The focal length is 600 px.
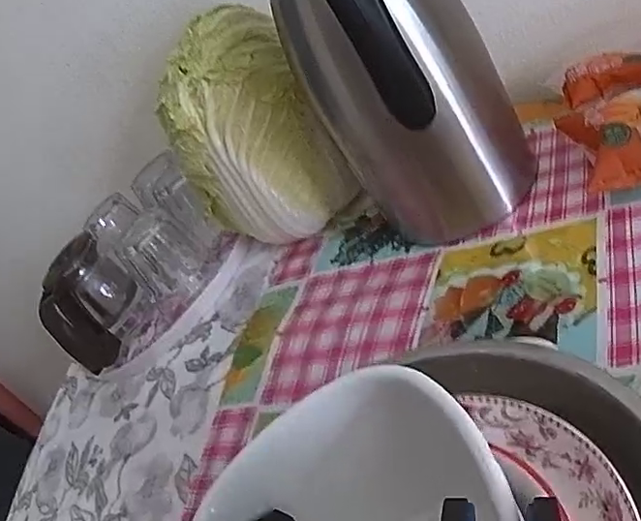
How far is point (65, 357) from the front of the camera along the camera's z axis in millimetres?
1232

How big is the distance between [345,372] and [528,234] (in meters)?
0.155

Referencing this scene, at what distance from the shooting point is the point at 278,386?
424 mm

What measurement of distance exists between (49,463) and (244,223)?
0.343 metres

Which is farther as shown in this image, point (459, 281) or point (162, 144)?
point (162, 144)

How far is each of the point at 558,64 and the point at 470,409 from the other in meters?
0.390

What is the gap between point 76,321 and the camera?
1.870ft

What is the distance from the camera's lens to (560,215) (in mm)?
380

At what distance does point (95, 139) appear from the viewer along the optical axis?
0.749 m

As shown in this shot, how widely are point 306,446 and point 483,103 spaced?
284 mm

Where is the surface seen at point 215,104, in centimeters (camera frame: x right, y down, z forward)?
(-8.3, -11.7, 43.4)

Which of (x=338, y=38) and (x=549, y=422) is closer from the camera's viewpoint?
(x=549, y=422)

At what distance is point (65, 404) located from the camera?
2.113 feet

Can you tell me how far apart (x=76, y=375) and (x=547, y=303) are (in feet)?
1.848

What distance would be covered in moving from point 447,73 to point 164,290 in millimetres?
341

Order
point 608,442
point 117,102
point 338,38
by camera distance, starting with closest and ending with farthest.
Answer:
1. point 608,442
2. point 338,38
3. point 117,102

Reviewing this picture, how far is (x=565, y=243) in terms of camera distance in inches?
14.01

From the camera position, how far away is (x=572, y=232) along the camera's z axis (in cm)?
36.0

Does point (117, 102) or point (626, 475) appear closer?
point (626, 475)

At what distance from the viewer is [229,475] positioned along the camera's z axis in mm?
180

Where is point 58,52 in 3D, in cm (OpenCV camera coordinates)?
(-33.8, -26.2, 66.1)

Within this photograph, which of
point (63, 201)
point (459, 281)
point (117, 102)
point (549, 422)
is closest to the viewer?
point (549, 422)

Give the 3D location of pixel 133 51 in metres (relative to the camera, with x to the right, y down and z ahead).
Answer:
(-0.226, -0.241, 0.637)
